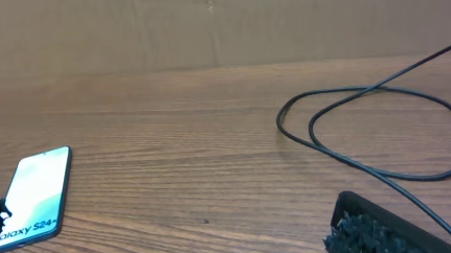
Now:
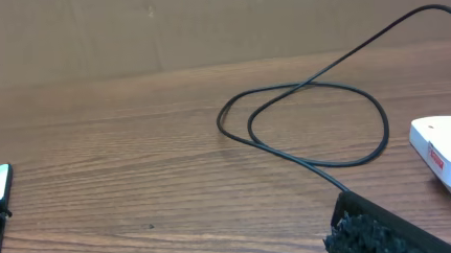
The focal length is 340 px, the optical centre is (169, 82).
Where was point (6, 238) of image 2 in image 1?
[66, 217]
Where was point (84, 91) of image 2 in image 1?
[140, 82]
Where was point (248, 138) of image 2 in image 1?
[309, 141]
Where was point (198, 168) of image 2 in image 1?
[255, 168]
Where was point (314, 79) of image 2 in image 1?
[384, 84]
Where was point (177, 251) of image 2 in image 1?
[232, 249]
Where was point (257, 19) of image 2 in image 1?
[323, 17]
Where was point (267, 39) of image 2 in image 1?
[332, 38]
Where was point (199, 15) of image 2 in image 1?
[260, 11]
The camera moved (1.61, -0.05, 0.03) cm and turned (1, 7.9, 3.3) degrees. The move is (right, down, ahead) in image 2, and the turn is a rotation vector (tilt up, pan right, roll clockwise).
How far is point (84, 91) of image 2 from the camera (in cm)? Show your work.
In image 1: (140, 82)
Lens distortion: small
Corrected for the turn = (140, 82) rotated by (-1, -7.9, -3.3) degrees = (92, 91)
Parallax in x = 92 − 84 = 8 px, too small to triangulate
Estimated depth ≈ 64.8 cm
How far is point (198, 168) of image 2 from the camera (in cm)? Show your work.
In image 1: (255, 168)
Lens distortion: small
Corrected for the turn = (255, 168) rotated by (-1, -7.9, -3.3) degrees = (212, 168)
Parallax in x = 212 − 198 = 14 px
Pixels from centre = 212 − 169 = 43 px
Depth = (focal length × move right − pixels from centre × move ahead) / parallax = (340 × 1.61 − 43 × 0.03) / 14 = (547.4 − 1.29) / 14 = 546.11 / 14 = 39.0 cm
